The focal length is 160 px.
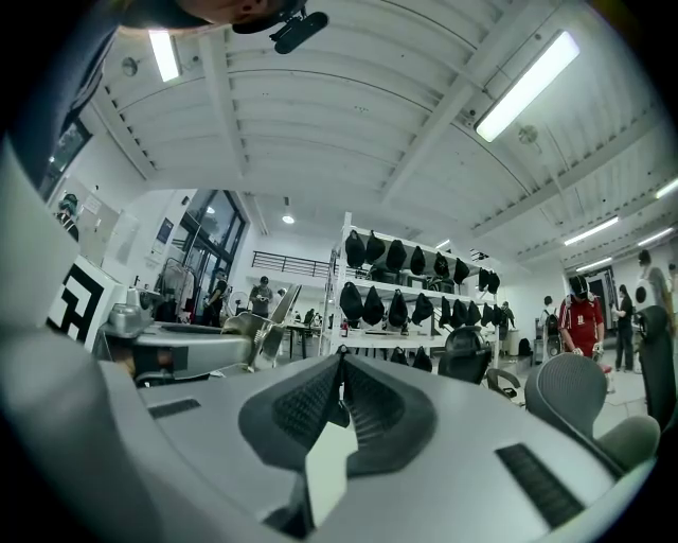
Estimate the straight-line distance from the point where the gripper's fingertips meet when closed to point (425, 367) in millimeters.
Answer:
1276

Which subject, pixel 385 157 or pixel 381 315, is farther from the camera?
pixel 385 157

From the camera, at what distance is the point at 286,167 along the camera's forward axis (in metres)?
1.80

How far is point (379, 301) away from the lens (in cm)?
104.4

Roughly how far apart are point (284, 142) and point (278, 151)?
0.499ft

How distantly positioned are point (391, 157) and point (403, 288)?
59.15 inches

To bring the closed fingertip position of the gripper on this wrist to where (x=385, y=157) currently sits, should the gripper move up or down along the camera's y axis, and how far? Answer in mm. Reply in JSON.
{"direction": "up", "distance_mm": 1386}

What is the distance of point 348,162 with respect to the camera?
1712mm

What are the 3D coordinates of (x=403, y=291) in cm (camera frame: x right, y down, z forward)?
(46.9, 13.4, 117.5)

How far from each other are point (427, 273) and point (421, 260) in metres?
0.40

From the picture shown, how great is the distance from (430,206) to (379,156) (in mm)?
1177

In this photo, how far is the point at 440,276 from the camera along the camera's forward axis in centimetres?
133.3

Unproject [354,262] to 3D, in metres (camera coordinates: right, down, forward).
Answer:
(0.091, -0.080, 1.147)

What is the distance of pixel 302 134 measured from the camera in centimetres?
137.1

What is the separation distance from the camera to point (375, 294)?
1.07 meters

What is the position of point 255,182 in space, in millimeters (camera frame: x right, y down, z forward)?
(-1120, -1182, 1781)

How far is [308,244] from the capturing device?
5889 mm

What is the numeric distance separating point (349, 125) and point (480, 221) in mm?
2626

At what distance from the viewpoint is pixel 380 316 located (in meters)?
1.04

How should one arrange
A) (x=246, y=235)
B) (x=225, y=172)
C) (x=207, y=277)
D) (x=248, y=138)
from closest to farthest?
(x=248, y=138), (x=225, y=172), (x=207, y=277), (x=246, y=235)

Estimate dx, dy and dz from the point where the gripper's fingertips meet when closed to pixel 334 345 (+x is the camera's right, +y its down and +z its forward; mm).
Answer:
(-41, 412, 882)

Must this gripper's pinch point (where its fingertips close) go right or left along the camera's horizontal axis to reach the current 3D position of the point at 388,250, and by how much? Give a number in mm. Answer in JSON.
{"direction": "right", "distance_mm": 394}

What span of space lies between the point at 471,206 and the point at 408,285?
1.92m

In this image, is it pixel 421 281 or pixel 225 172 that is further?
pixel 225 172

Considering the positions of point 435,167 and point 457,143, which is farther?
point 435,167

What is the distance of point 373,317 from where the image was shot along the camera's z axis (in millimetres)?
1034

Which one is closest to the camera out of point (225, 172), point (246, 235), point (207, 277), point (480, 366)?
point (480, 366)
